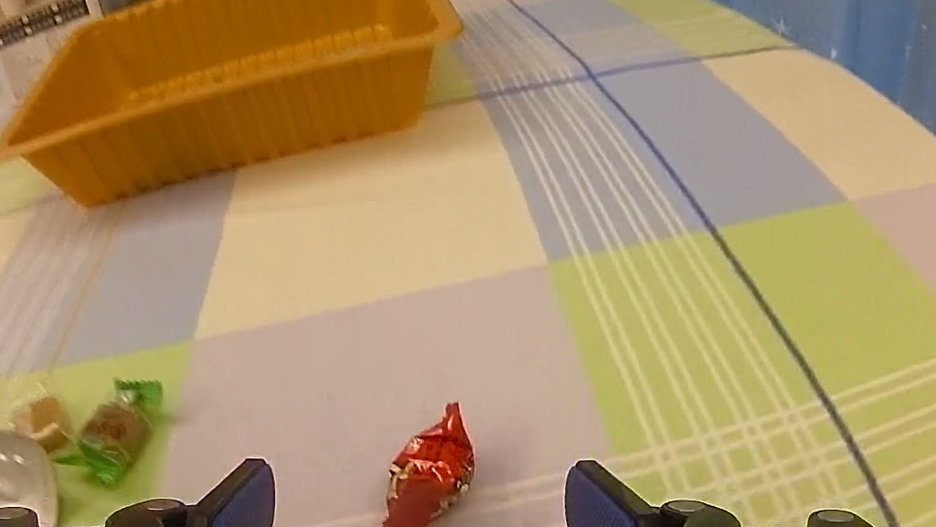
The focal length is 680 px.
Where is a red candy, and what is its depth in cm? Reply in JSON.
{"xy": [428, 470], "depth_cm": 18.0}
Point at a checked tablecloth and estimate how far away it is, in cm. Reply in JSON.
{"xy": [741, 308], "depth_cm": 23.1}
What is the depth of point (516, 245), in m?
0.28
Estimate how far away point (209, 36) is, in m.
0.48
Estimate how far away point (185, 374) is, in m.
0.26
